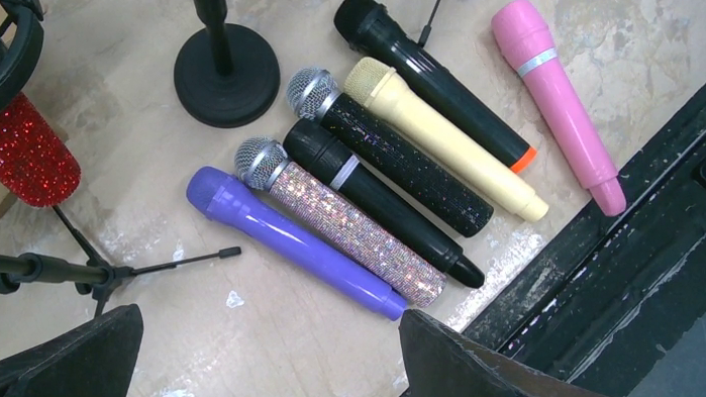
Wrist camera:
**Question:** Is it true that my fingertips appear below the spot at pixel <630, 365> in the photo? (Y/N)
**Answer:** N

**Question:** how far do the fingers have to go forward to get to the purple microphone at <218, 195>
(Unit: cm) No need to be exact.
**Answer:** 22 cm

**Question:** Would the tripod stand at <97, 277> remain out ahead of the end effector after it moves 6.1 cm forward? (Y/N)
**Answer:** Y

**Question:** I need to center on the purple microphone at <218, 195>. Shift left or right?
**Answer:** Left

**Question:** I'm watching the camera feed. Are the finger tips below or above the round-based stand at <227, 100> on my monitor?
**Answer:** Below

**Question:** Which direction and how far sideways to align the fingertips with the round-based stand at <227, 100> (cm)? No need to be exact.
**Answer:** Left: 6 cm

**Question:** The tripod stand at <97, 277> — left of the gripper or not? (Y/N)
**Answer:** Y

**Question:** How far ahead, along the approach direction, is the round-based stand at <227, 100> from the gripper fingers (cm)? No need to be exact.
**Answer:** 32 cm

